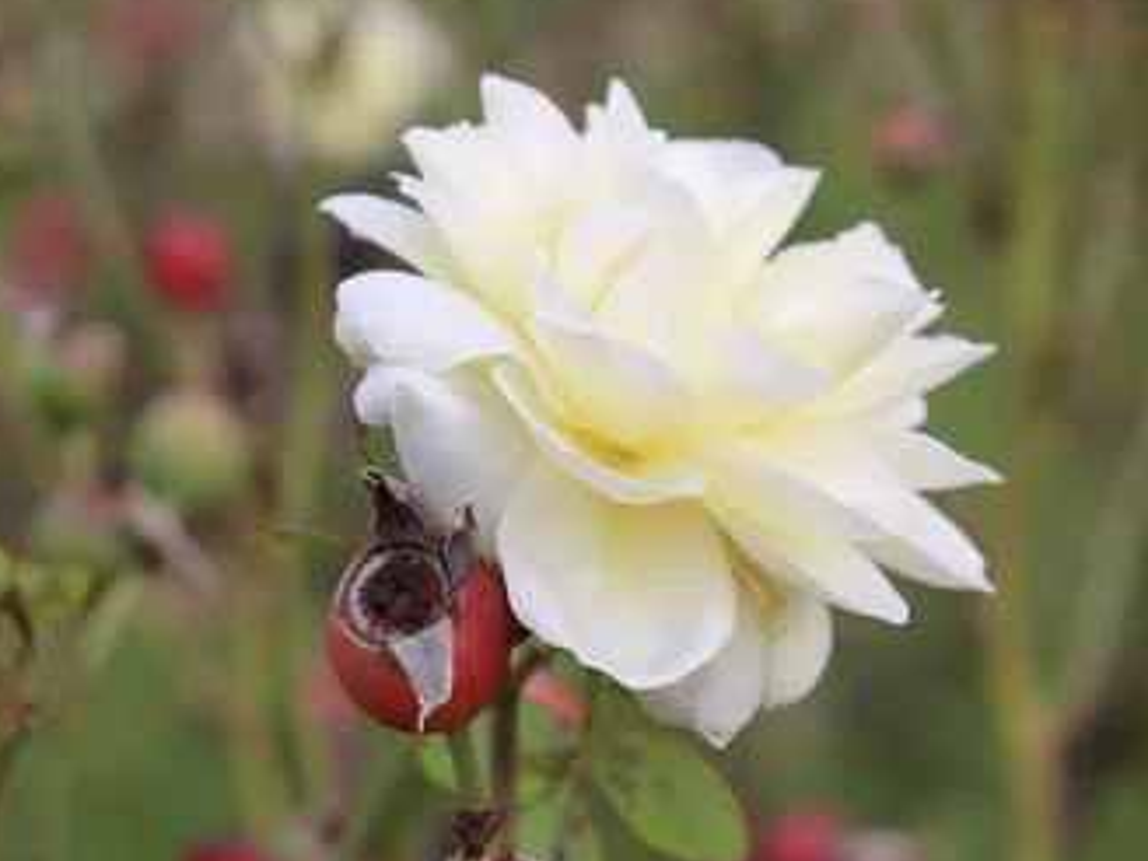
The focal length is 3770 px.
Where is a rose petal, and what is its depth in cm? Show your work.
Pixel: (617, 579)
Opposite edges: (505, 519), (729, 638)
Size in the image = sqrt((729 - 505)^2 + (638 - 519)^2) = 254 px
Real size: about 2.0 cm
Distance = focal length * real size / size in the image = 3770 * 2.0 / 254 = 29.7 cm
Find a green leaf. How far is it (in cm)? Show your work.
Pixel: (673, 799)
Opposite edges: (610, 747), (743, 859)
Size in the image = sqrt((743 - 610)^2 + (859 - 747)^2) = 174 px
Real size: about 1.5 cm
Distance = focal length * real size / size in the image = 3770 * 1.5 / 174 = 32.5 cm
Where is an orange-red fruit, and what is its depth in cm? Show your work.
Pixel: (393, 680)
Opposite edges: (341, 684), (509, 638)
Size in the image = sqrt((509 - 341)^2 + (684 - 638)^2) = 174 px
Real size: about 1.4 cm
Distance = focal length * real size / size in the image = 3770 * 1.4 / 174 = 30.3 cm
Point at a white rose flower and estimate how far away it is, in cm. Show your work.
Pixel: (656, 393)
Opposite edges: (411, 148), (901, 617)
Size in the image = sqrt((901 - 411)^2 + (617 - 148)^2) = 678 px
Real size: about 5.5 cm
Distance = focal length * real size / size in the image = 3770 * 5.5 / 678 = 30.6 cm
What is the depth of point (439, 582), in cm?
29.2
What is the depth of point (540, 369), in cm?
30.5
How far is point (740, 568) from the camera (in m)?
0.315
